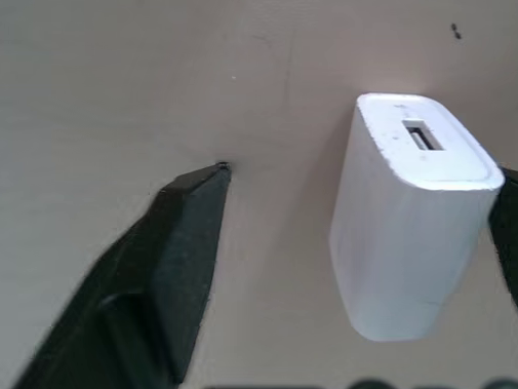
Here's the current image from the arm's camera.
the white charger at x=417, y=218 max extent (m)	0.060
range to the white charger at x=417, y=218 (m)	0.079
